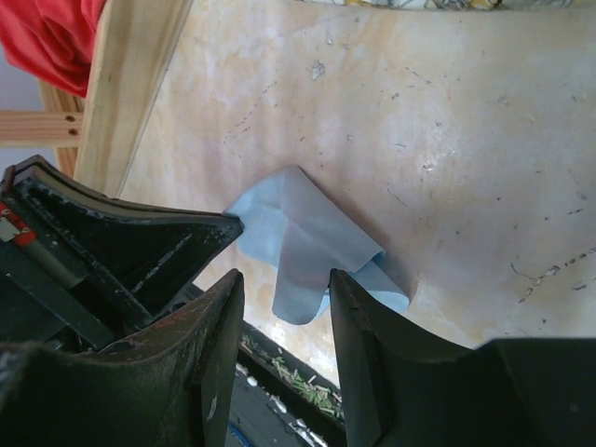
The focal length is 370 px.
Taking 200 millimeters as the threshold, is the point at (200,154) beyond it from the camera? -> Yes.
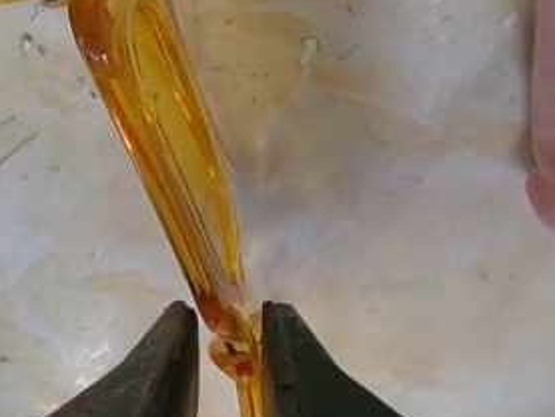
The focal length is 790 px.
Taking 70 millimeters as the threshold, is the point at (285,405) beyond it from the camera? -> Yes.
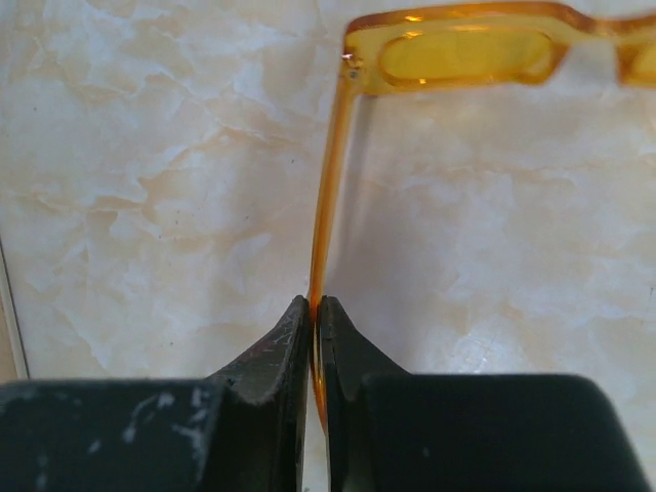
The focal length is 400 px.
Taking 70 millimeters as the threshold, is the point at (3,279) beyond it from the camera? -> Yes.
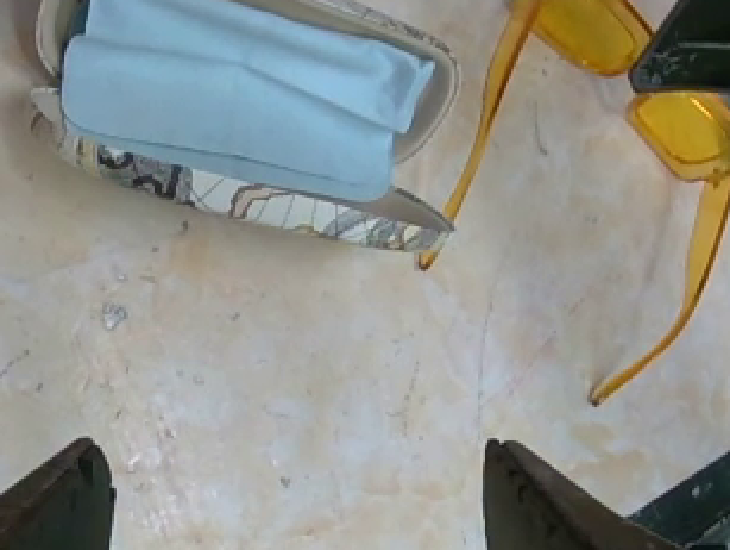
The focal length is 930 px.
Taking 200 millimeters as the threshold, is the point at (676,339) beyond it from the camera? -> Yes.
